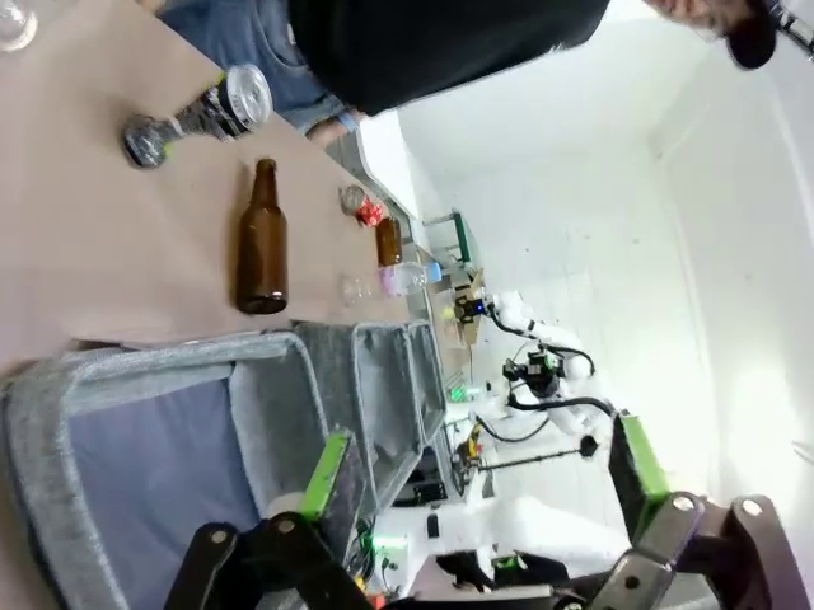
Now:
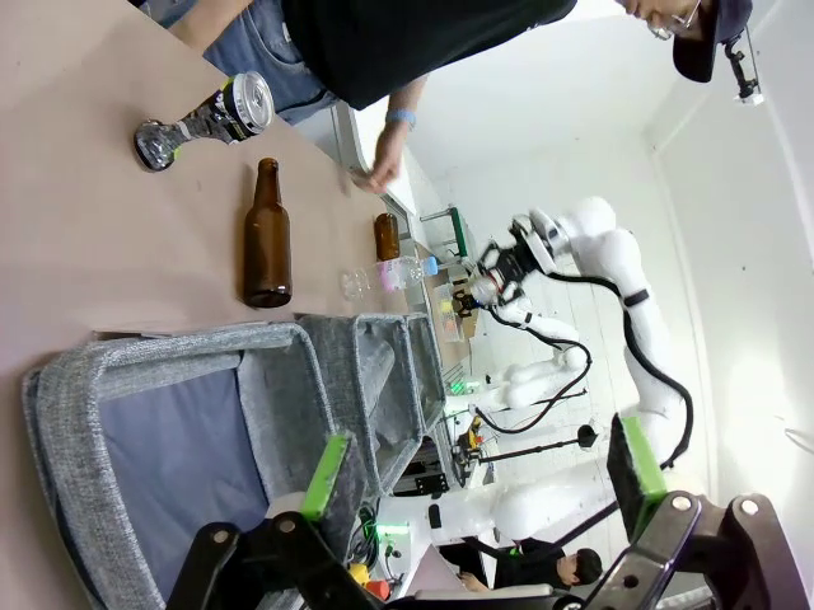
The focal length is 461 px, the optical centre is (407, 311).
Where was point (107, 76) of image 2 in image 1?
[97, 69]
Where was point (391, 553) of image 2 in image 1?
[387, 565]
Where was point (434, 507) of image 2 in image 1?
[432, 517]
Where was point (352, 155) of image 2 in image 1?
[355, 159]
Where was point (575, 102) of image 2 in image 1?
[581, 108]
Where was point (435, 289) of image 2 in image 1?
[437, 294]
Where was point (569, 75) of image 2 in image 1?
[575, 81]
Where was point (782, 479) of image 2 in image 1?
[786, 490]
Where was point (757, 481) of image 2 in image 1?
[760, 489]
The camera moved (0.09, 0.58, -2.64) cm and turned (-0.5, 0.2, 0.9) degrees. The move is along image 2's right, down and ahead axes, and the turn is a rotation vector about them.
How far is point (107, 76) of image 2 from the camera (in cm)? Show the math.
In image 1: (97, 69)
Lens distortion: too large to triangulate
Depth by eye ≈ 31.7 cm
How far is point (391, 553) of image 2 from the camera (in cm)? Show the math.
In image 1: (387, 565)
Lens distortion: too large to triangulate
Depth by eye ≈ 95.6 cm
